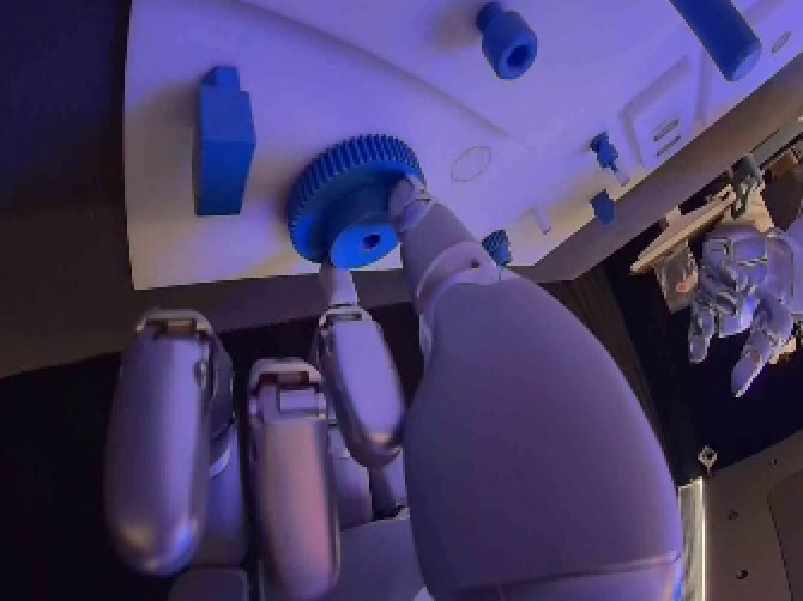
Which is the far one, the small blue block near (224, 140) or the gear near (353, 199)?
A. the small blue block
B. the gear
B
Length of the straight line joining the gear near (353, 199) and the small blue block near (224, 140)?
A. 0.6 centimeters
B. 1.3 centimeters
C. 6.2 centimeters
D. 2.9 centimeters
C
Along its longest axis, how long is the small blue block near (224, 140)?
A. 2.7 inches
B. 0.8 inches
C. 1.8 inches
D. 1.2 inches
D
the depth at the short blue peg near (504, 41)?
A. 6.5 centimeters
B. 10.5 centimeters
A
